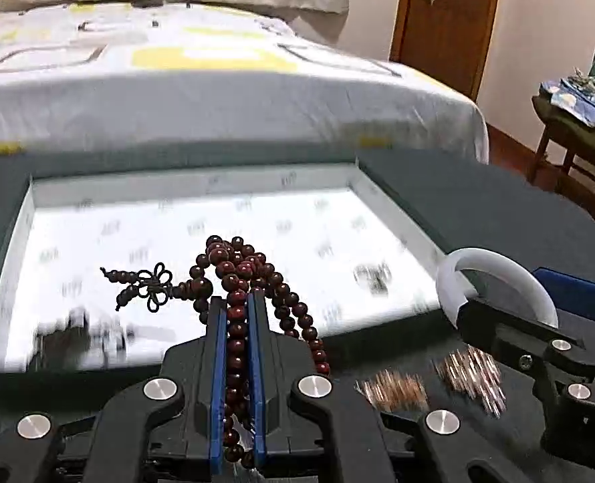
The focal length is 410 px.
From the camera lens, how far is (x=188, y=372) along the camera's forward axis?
87mm

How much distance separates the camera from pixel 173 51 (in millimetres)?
632

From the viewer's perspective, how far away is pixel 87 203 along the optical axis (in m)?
0.333

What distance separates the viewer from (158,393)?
0.074 metres

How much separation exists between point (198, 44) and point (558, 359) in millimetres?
767

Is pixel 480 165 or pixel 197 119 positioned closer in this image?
pixel 197 119

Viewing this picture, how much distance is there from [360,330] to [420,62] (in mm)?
2372

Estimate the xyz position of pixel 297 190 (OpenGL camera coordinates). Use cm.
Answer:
(0.1, 5.1, -41.5)

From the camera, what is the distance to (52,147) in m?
0.467

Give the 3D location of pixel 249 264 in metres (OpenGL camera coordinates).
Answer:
(-0.016, -0.008, -0.137)

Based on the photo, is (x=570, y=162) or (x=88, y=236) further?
(x=570, y=162)

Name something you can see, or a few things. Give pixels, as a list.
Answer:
- dark red bead strand (233,287)

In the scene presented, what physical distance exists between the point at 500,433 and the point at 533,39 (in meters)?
2.649

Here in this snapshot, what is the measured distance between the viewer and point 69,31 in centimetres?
80.9

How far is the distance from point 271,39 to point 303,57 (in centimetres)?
26.7

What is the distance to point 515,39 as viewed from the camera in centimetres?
215.4

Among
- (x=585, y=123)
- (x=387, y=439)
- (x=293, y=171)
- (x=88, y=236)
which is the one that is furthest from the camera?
(x=585, y=123)

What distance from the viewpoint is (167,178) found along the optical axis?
35.4 cm
